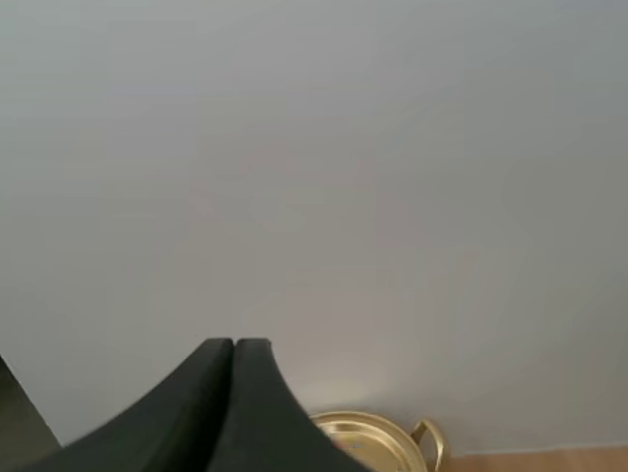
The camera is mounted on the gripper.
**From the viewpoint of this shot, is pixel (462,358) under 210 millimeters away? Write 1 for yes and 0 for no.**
0

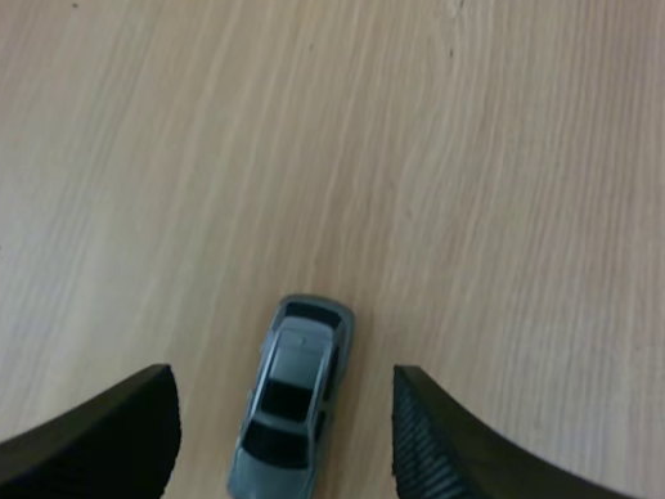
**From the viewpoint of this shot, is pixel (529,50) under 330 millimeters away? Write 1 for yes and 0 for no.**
1

